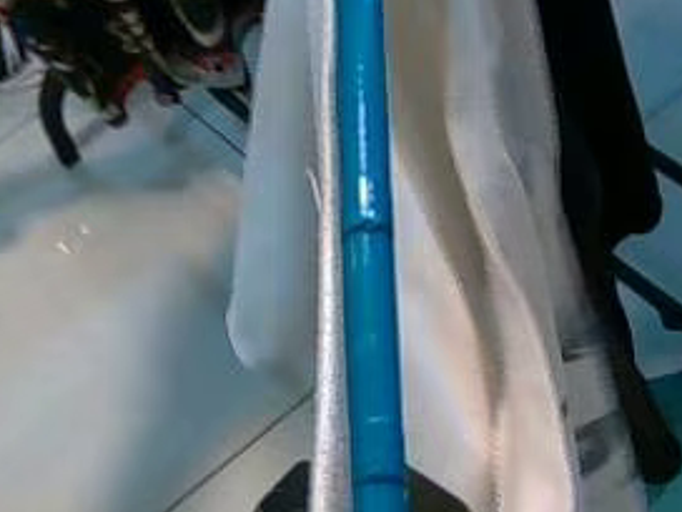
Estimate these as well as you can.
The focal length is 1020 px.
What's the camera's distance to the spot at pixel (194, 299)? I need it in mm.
1028
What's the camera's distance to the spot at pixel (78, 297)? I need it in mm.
1056
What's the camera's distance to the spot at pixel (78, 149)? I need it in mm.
1199
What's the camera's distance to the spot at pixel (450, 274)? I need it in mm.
135
